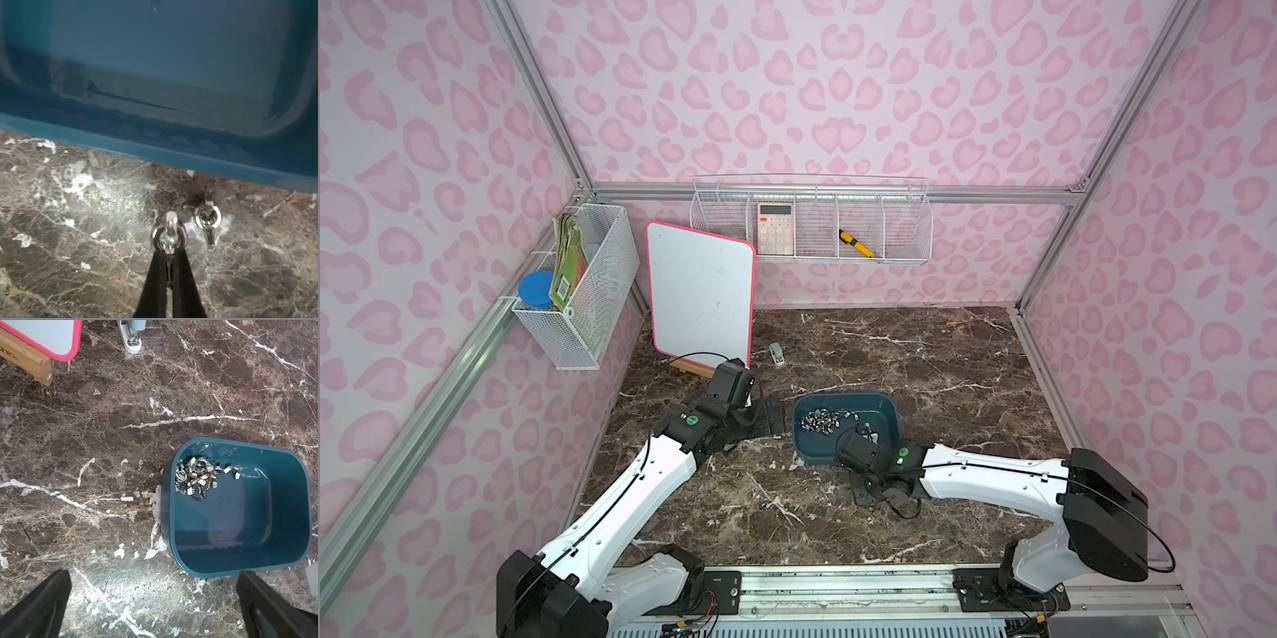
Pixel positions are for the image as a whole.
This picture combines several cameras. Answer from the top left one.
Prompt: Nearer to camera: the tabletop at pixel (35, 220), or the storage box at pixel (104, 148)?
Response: The storage box is closest.

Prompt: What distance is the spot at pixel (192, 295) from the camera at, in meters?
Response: The spot at pixel (192, 295) sits about 0.062 m away.

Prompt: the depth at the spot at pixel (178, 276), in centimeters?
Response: The spot at pixel (178, 276) sits about 7.3 cm away.

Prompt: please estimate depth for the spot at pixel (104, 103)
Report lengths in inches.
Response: Somewhere near 5.0 in.

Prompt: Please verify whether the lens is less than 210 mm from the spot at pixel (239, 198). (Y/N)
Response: Y

